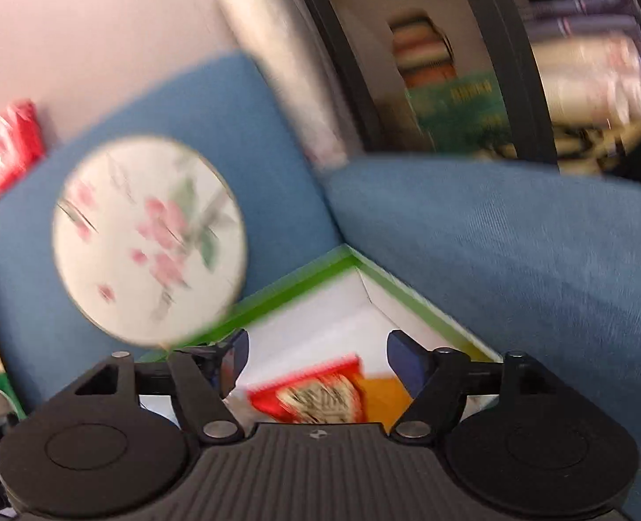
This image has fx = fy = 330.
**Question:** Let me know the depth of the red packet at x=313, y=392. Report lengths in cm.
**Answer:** ~20 cm

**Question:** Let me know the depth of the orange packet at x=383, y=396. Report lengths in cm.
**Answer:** ~19 cm

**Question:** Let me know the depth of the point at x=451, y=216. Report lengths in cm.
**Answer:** ~16 cm

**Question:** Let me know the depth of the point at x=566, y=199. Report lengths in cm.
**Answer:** ~12 cm

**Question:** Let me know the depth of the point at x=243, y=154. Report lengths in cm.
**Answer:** ~30 cm

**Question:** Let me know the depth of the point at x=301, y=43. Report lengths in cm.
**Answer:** ~33 cm

